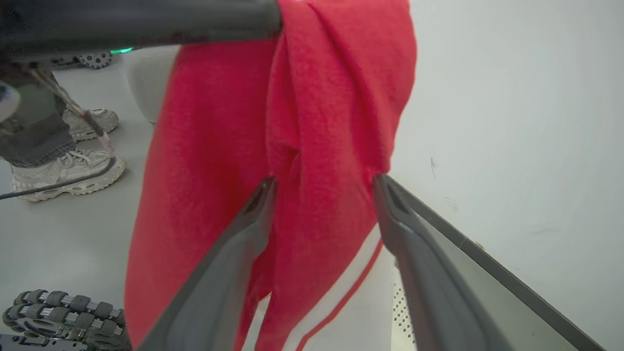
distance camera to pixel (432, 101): 22 inches
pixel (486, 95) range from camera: 18 inches
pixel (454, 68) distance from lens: 19 inches
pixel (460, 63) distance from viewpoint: 19 inches
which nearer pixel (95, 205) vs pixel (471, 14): pixel (471, 14)
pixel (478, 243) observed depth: 22 inches
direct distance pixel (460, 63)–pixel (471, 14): 3 inches
